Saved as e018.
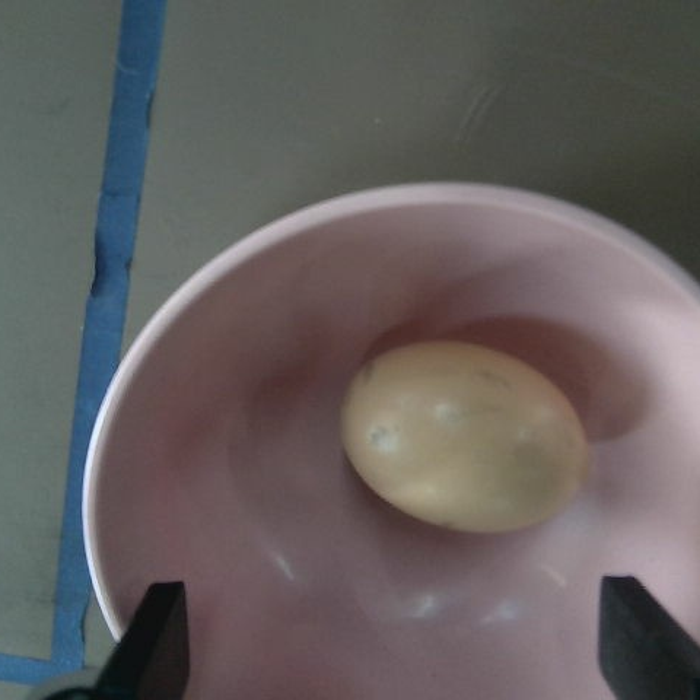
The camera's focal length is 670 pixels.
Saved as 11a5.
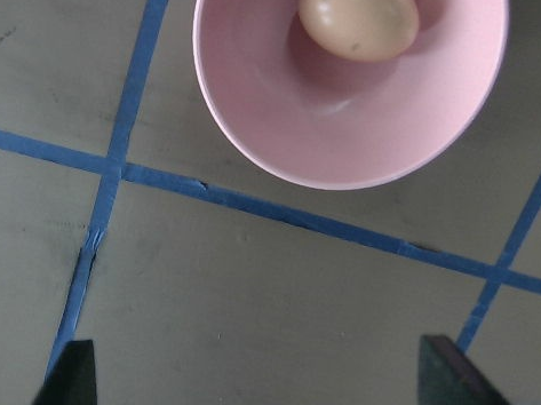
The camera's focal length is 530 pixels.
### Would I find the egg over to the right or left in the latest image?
right

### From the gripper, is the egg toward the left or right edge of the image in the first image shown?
right

